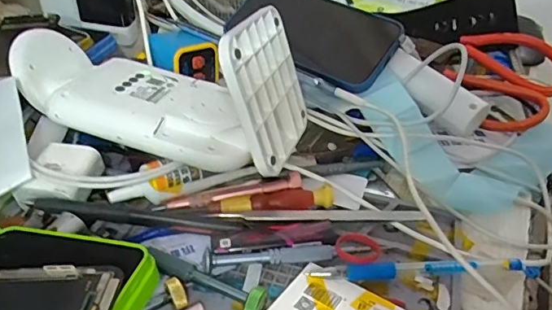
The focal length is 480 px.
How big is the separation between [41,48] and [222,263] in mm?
229

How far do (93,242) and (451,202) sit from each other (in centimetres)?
24.4

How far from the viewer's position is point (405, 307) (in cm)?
28.1

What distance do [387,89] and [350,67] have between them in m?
0.07

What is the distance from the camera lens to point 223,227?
321 millimetres

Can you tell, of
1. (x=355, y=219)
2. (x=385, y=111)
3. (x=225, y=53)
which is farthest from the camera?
(x=385, y=111)

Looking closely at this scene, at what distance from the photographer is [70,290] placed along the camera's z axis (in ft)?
0.75

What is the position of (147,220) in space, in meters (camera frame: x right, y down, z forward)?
(-0.084, 0.043, 0.317)

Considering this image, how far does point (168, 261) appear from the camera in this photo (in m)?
0.29

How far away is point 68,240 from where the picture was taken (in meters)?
0.27

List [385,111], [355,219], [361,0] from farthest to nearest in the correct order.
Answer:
1. [361,0]
2. [385,111]
3. [355,219]

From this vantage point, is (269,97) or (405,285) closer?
(405,285)

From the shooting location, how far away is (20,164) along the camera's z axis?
1.047 feet

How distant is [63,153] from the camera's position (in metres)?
0.34

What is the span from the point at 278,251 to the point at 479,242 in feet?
0.47

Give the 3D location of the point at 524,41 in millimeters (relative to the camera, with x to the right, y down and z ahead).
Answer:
(237, -109, 456)

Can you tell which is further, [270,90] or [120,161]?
[120,161]

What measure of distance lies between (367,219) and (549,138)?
0.19 meters

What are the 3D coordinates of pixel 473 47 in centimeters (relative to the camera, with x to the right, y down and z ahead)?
(19.1, -10.4, 46.5)

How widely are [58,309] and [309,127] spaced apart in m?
0.23

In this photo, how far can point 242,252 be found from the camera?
302 millimetres

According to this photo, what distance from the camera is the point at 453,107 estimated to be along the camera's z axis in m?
0.39

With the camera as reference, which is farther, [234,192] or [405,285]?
[234,192]
